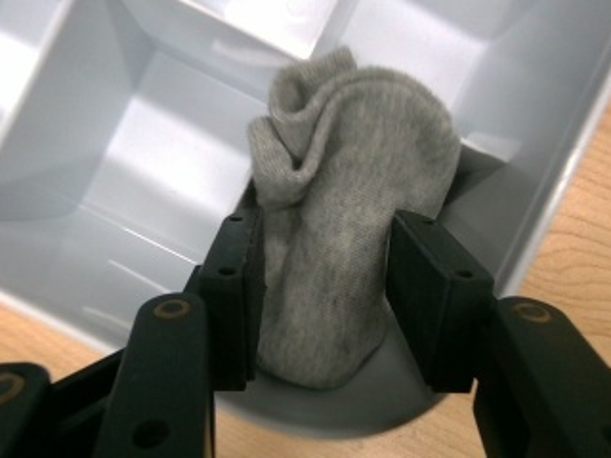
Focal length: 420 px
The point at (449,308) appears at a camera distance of 7.0 cm.
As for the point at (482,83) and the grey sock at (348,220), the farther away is the point at (482,83).
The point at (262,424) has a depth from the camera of 7.4 cm.
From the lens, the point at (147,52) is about 15.2 cm away.
